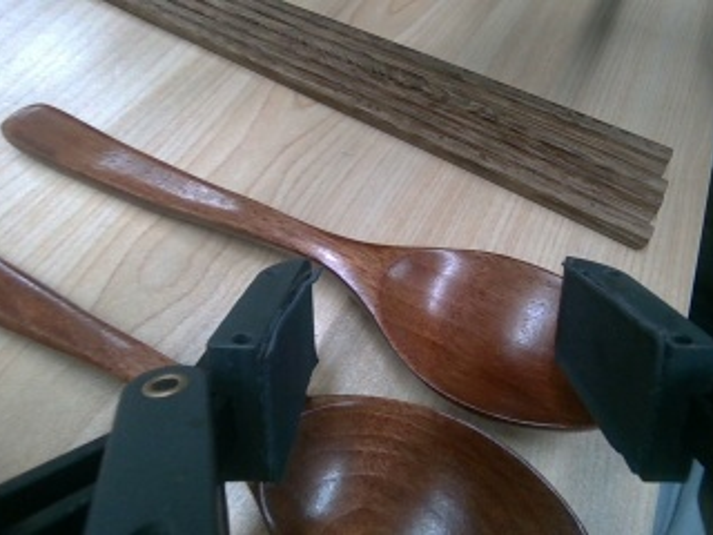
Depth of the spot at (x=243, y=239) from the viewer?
13.5 cm.

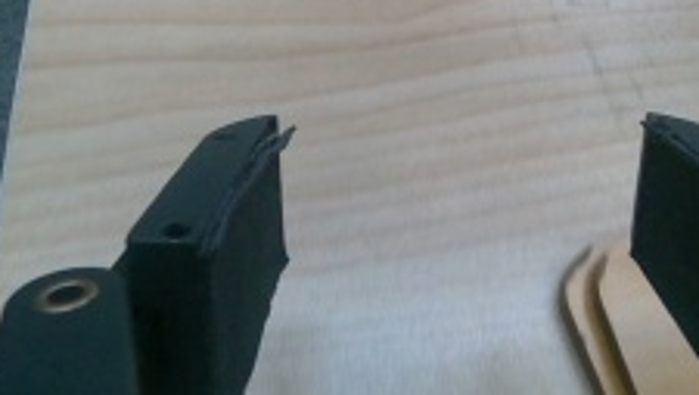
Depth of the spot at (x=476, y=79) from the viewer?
17.2 cm.

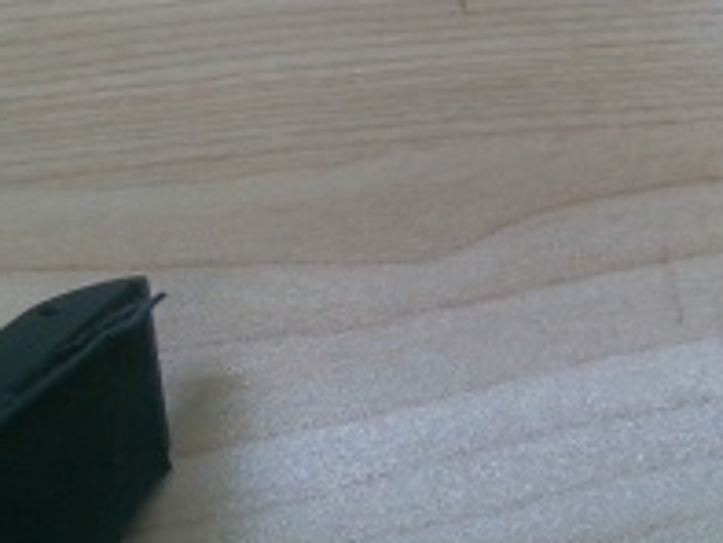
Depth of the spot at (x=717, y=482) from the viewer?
10.0 cm.

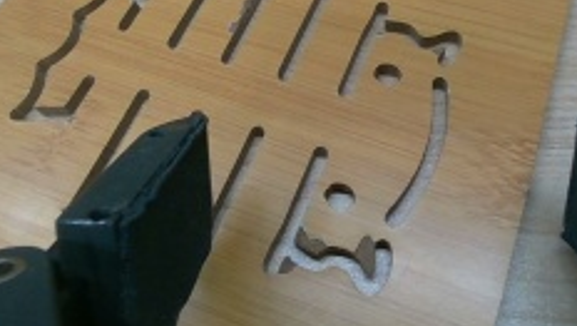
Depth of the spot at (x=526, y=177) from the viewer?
10.9 cm.

